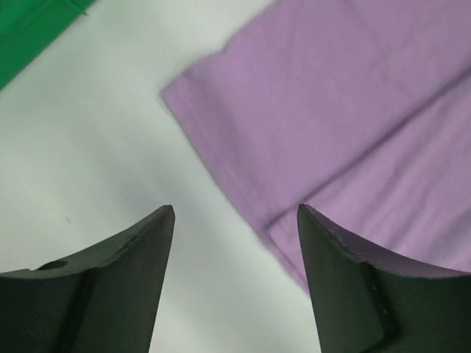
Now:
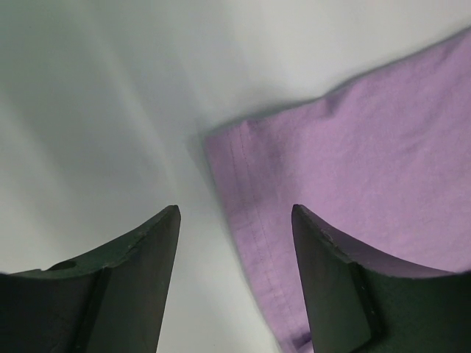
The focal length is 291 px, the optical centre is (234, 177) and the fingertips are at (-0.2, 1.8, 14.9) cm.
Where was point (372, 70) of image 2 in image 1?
[244, 25]
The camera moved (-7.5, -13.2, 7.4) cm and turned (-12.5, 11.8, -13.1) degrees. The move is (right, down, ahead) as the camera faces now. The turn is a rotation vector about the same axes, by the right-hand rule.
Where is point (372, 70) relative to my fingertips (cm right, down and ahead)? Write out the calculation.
In image 1: (244, 25)
Lens distortion: small
With the camera's turn undone = (244, 25) rotated by (12.5, -11.8, 13.1) degrees = (229, -67)
Shift in x = 229 - 372 = -143 px
Pixels from centre = 229 - 234 = -5 px
Depth = (focal length * move right - pixels from centre * move ahead) / shift = (291 * (-7.5) - (-5) * 7.4) / (-143) = (-2182.5 - (-37)) / (-143) = -2145.5 / (-143) = 15.0 cm
Right of the camera = (x - centre x) * depth / focal length = (372 - 234) * 15.0 / 291 = 7.1 cm
Down from the camera = (y - centre y) * depth / focal length = (70 - 177) * 15.0 / 291 = -5.5 cm
Offset = (right, down, depth) - fingertips = (7.1, -5.5, 15.0) - (-0.2, 1.8, 14.9) = (7.3, -7.3, 0.1) cm
Between the fingers? no
